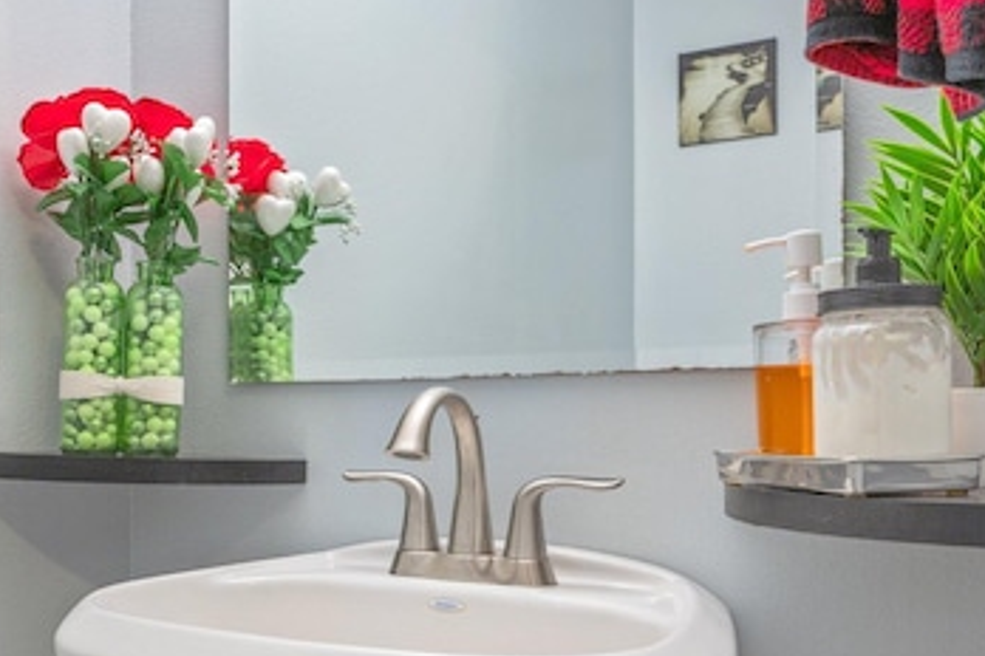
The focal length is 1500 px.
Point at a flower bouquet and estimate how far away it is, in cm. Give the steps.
Position in the image: (103, 213)
Endpoints: (114, 91), (128, 451)
Size in pixels = sqrt((128 - 114)**2 + (451 - 91)**2) = 360 px
Physical size ~ 31.8 cm
Depth = focal length * physical size / size in pixels = 1500 * 31.8 / 360 = 132.5 cm
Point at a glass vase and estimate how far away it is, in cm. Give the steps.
Position in the image: (91, 357)
Endpoints: (89, 453), (94, 253)
Size in pixels = sqrt((94 - 89)**2 + (453 - 253)**2) = 200 px
Physical size ~ 17.7 cm
Depth = focal length * physical size / size in pixels = 1500 * 17.7 / 200 = 132.8 cm
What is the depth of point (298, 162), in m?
1.44
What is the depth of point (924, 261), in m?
1.05
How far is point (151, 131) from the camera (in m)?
1.32
